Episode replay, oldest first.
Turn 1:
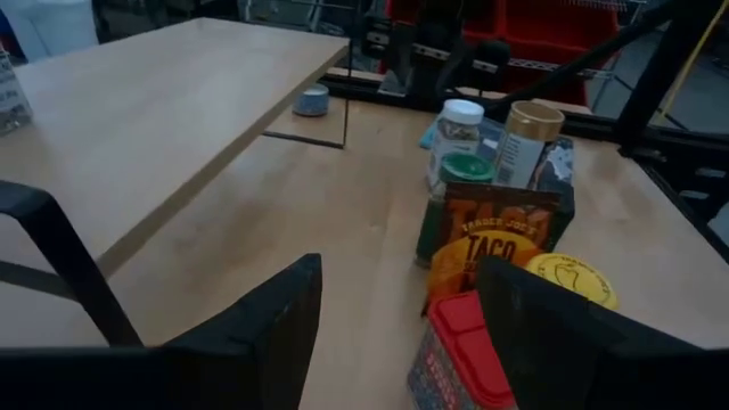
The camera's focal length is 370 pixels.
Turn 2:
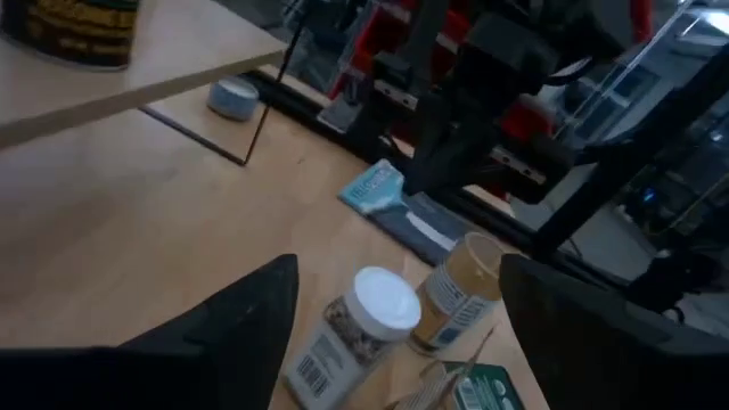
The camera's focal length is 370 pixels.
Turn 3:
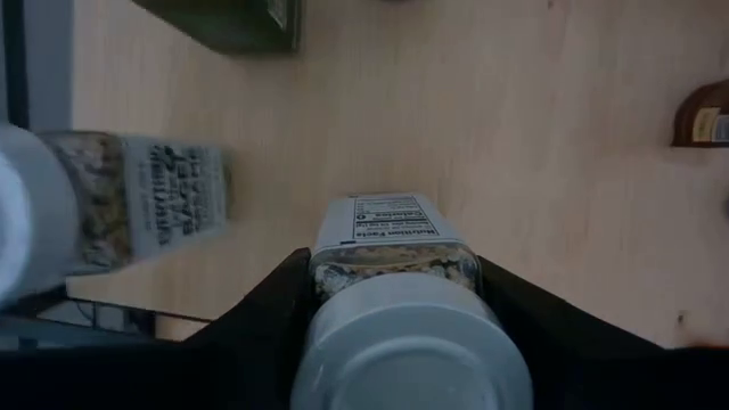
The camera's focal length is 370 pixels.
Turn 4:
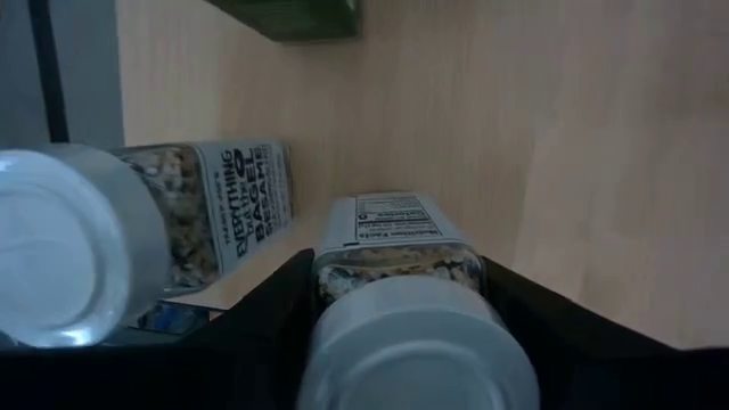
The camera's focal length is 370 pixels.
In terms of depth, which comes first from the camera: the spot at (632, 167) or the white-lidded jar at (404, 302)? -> The white-lidded jar at (404, 302)
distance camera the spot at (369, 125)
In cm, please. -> 16.9 cm
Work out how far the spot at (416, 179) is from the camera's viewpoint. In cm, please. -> 17.0 cm
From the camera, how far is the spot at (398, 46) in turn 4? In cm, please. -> 16.0 cm
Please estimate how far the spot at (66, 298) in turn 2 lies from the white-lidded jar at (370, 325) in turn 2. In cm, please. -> 19.1 cm
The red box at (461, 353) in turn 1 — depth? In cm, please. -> 19.2 cm
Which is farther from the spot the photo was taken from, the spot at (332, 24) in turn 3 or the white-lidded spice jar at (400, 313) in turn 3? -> The spot at (332, 24) in turn 3
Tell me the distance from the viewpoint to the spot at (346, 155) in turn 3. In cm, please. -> 18.1 cm
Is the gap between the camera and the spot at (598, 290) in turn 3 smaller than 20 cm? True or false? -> False
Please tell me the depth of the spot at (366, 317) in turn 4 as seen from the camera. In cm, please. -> 6.4 cm
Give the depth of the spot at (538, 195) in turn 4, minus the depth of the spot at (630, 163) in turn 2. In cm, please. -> -22.8 cm
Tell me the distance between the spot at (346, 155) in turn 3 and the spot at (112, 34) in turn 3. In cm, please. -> 13.5 cm
